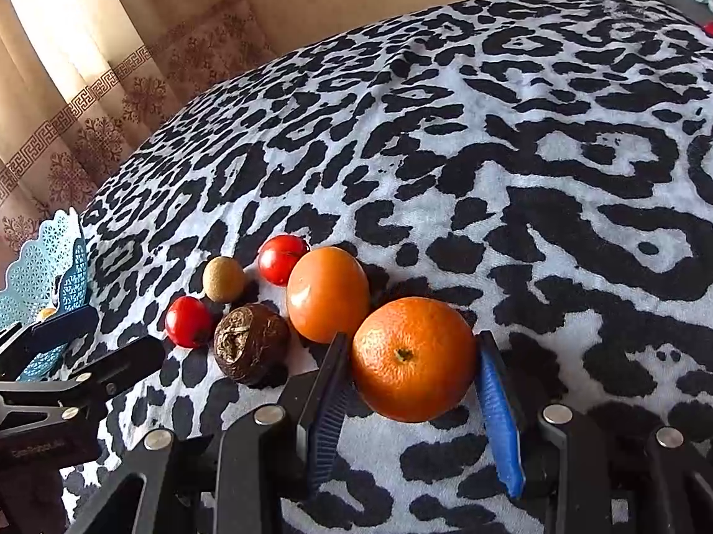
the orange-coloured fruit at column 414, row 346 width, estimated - 1.4 inches
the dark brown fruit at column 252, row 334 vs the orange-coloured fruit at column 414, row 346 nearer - The orange-coloured fruit
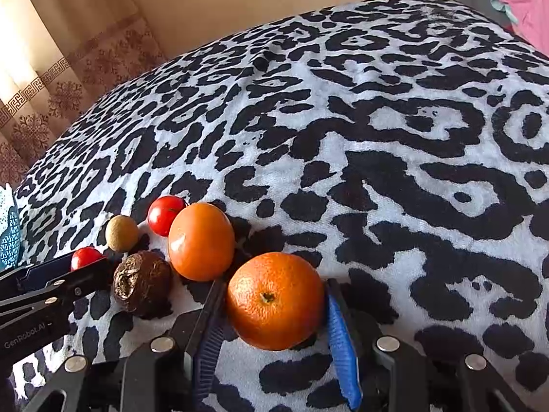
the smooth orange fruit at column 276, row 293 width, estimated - 1.4 inches
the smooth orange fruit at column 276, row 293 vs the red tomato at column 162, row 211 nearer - The smooth orange fruit
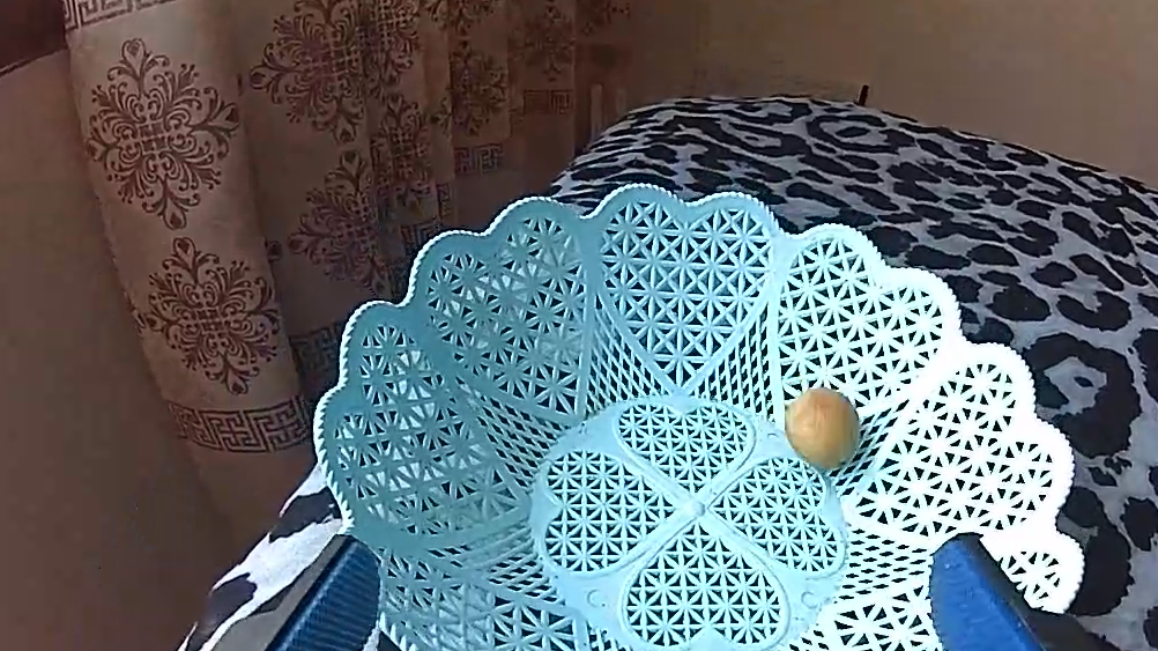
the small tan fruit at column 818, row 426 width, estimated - 1.1 inches
